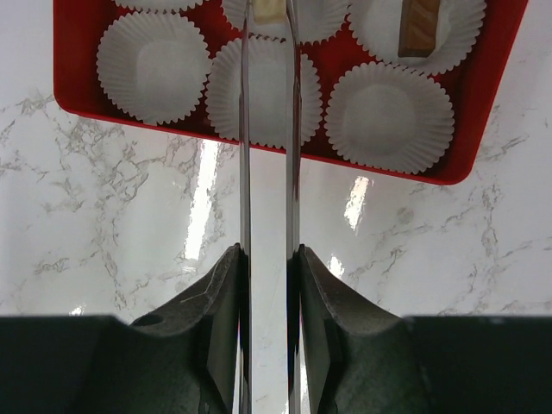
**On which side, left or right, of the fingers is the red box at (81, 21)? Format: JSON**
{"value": "left"}

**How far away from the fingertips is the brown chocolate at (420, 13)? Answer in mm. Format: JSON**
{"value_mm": 178}

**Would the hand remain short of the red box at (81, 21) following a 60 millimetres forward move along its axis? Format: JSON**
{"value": true}

